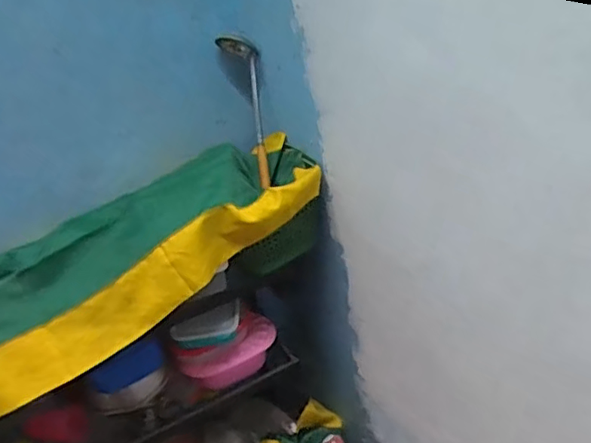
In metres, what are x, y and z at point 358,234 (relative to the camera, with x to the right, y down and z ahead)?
(0.120, 0.025, 1.116)

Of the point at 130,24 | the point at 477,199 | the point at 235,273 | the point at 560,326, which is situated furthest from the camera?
the point at 130,24

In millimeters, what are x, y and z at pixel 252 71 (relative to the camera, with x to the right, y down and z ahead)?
(-88, -302, 1182)

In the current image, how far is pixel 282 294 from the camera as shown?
125.1cm

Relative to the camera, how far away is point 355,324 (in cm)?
124.2

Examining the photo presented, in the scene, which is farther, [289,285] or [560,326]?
[289,285]

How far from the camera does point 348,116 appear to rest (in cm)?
102.1

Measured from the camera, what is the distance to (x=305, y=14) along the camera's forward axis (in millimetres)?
994

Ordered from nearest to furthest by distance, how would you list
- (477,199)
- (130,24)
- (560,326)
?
(560,326) < (477,199) < (130,24)

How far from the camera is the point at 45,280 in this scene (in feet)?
3.50

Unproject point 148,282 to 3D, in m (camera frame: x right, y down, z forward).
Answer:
(-0.248, 0.103, 0.986)

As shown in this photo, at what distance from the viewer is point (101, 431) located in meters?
1.22

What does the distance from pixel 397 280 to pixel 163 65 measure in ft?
2.53

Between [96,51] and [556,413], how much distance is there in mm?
1126

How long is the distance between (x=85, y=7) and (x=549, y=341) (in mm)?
1048

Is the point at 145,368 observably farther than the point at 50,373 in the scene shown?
Yes

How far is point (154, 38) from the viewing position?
131.5cm

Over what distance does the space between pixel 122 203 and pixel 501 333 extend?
69.4cm

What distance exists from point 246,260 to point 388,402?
17.15 inches

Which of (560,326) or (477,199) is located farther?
(477,199)

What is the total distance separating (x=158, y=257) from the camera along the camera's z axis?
96.6 cm

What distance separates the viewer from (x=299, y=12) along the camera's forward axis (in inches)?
39.46
